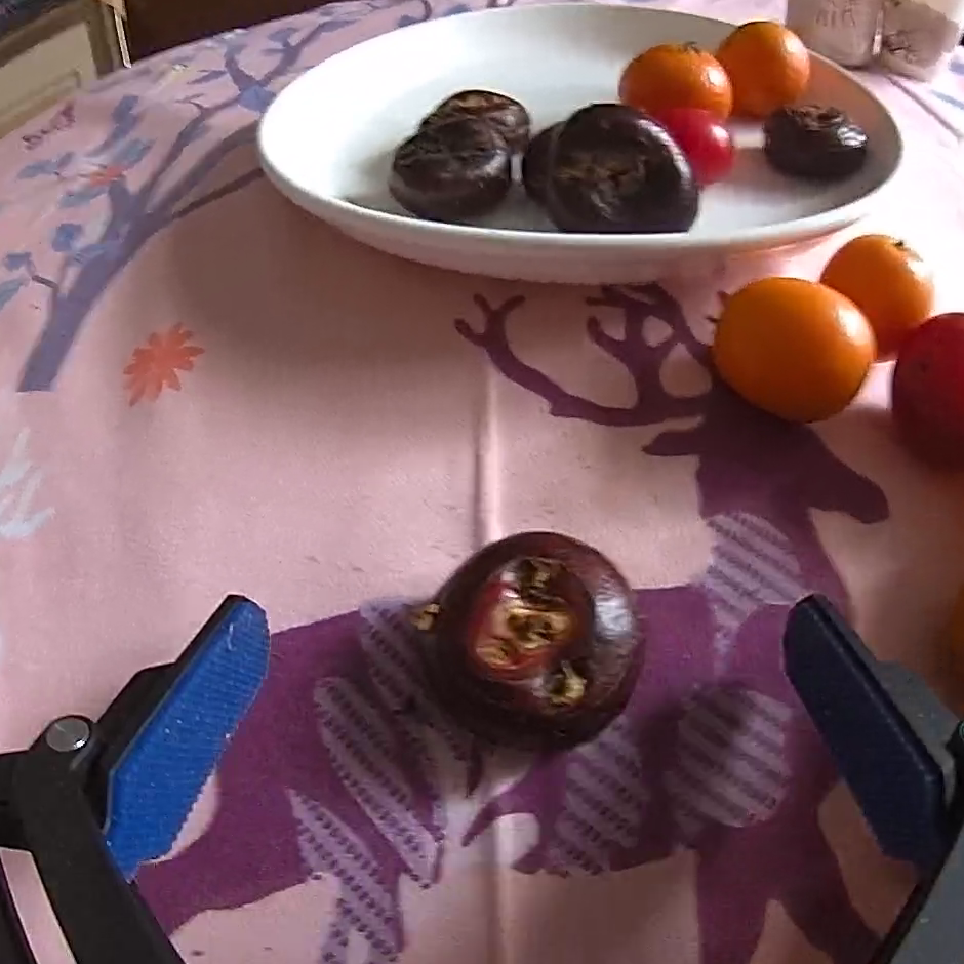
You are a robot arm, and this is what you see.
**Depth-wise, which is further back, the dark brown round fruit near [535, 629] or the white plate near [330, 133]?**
the white plate

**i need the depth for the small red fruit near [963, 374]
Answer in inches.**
approximately 4.8 inches

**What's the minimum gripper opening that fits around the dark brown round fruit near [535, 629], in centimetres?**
approximately 3.8 centimetres

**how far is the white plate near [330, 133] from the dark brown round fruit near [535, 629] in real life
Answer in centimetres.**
approximately 22.2 centimetres

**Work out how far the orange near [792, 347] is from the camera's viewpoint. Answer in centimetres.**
approximately 13.6 centimetres

